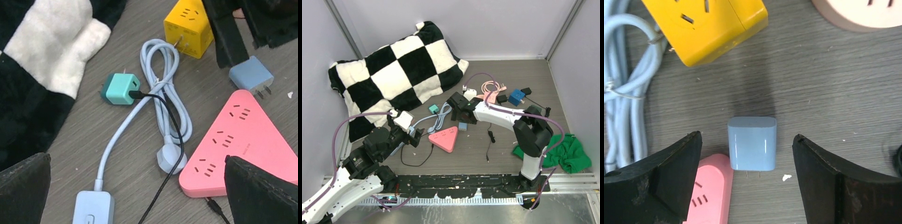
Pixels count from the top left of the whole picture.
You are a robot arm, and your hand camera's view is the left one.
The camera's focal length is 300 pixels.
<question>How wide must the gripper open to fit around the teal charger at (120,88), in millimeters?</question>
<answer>approx. 51 mm</answer>
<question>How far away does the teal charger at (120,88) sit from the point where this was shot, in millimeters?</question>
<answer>approx. 409 mm</answer>
